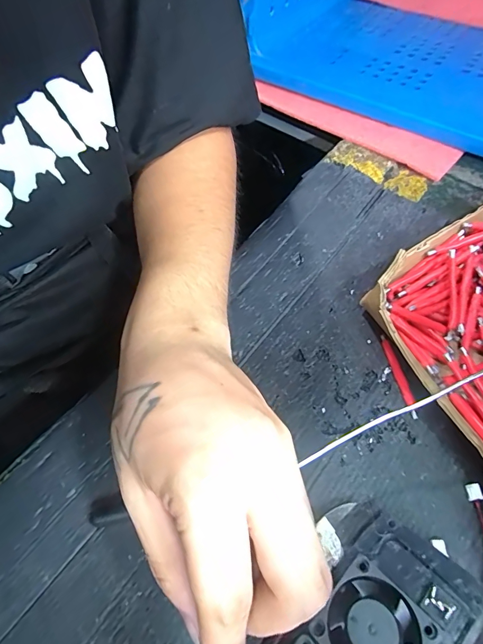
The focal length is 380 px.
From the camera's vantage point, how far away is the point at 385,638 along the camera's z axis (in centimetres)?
16.1

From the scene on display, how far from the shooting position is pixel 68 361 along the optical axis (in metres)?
0.34

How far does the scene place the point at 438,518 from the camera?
0.694 feet

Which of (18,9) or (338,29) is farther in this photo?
(338,29)

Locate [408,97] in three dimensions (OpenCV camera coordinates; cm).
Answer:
(16.4, -22.2, 37.7)

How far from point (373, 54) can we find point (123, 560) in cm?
51.7

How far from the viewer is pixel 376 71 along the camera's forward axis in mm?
400

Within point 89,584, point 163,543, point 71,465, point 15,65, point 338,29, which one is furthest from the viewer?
point 338,29

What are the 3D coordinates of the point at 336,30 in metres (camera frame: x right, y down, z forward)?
(0.112, -0.345, 0.454)

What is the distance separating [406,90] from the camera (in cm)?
38.0

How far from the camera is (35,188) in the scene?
228 mm

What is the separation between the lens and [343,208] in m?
0.33

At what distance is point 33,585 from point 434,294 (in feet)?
0.96

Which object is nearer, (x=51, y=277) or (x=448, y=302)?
(x=448, y=302)

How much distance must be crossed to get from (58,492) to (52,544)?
0.087 feet

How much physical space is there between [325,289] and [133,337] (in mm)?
158

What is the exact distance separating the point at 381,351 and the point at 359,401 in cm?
4.0

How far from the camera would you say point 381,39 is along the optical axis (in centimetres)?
44.4

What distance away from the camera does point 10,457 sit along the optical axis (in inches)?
11.89

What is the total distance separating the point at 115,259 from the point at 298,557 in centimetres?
27.2

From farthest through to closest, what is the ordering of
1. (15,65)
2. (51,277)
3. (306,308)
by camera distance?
1. (51,277)
2. (306,308)
3. (15,65)

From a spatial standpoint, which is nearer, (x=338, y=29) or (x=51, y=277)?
(x=51, y=277)

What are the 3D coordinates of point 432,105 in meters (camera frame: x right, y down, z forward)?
(0.186, -0.210, 0.371)
